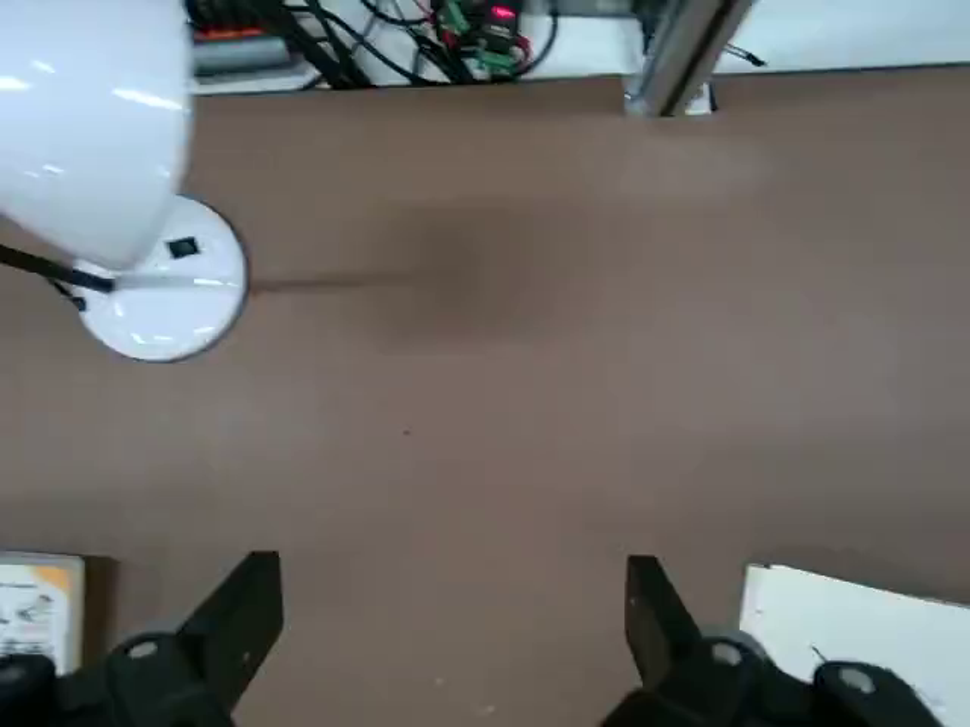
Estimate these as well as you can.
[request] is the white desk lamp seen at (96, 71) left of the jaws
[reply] yep
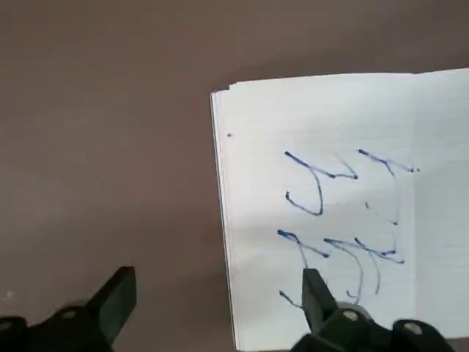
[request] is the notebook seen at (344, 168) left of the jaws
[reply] nope
